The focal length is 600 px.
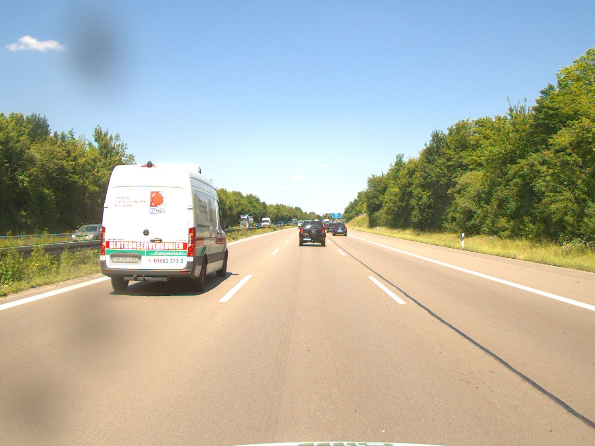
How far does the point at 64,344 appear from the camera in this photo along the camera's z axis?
7457 mm

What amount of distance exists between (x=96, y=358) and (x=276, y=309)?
4350 millimetres

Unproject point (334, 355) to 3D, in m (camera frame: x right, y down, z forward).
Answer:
(0.43, 1.47, 6.99)

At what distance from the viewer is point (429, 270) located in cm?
2001

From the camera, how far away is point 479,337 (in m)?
8.22

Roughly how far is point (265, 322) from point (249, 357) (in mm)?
2454

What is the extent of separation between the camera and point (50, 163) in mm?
67138

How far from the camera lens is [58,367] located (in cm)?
634

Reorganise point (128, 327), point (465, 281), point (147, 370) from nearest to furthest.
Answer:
point (147, 370) < point (128, 327) < point (465, 281)

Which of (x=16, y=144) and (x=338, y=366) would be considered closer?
(x=338, y=366)

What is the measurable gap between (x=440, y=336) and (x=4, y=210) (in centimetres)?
5917

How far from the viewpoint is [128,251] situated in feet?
35.5

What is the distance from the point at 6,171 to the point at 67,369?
60.7 metres

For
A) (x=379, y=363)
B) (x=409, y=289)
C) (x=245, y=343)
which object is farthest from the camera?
(x=409, y=289)

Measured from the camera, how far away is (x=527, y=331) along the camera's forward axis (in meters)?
8.69

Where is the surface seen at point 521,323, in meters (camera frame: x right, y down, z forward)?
(3.54, 1.52, 9.40)

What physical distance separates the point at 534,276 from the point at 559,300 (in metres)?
5.87

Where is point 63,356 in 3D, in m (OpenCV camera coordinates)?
(-2.63, 1.43, 6.83)

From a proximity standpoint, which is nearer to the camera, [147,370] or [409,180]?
[147,370]

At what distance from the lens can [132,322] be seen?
9.21 metres

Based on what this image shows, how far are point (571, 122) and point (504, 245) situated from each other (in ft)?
25.5

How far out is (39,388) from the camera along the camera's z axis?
555cm

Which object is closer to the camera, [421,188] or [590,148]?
[590,148]
